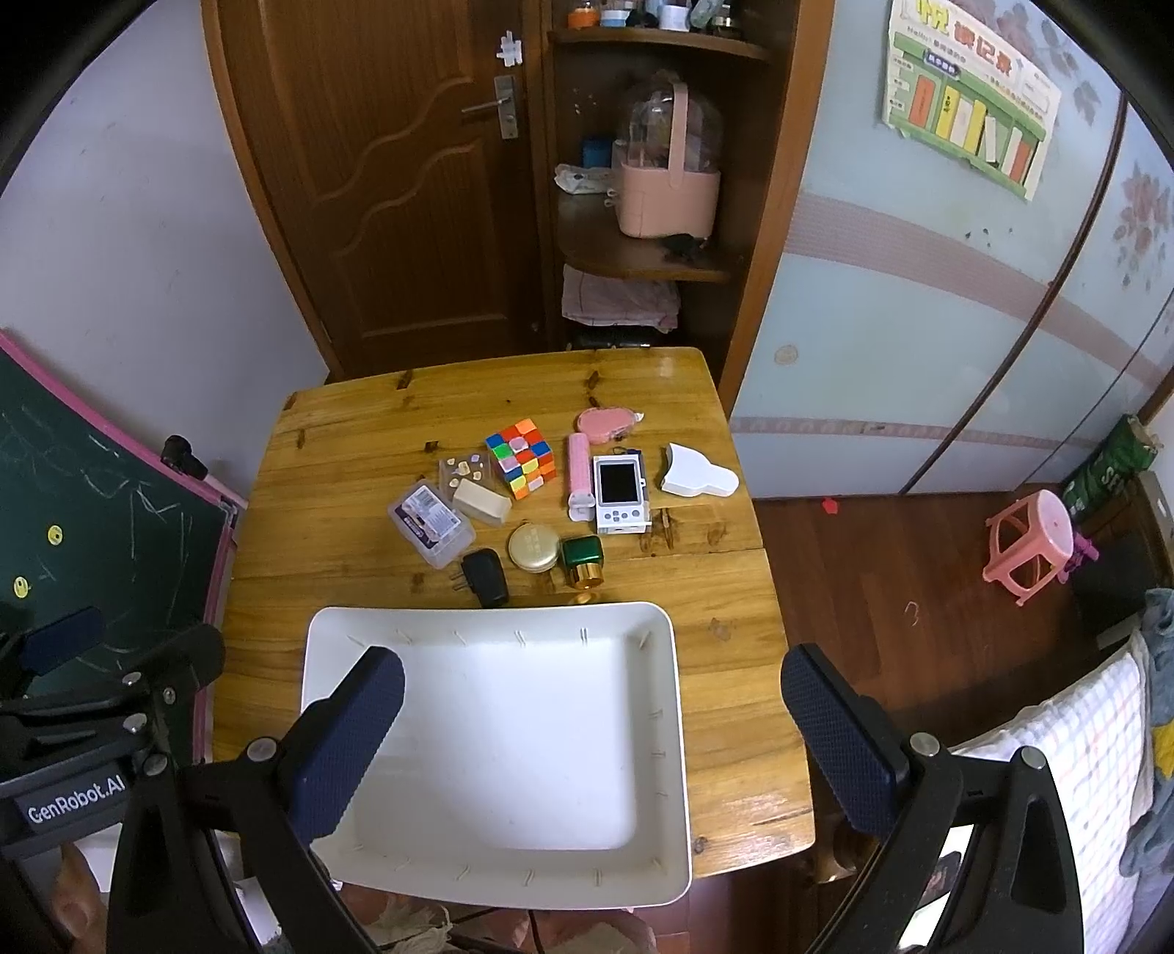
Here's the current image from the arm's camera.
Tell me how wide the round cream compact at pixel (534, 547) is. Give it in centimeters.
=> about 5.5 cm
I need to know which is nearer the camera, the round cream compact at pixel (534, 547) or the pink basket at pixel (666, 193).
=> the round cream compact
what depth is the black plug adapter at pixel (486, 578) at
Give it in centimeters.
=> about 43.2 cm
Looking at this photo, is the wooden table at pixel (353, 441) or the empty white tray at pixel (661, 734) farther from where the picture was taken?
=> the wooden table
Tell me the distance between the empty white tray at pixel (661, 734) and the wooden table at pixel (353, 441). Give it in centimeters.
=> about 52.0 cm
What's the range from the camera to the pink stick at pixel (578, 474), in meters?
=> about 0.488 m
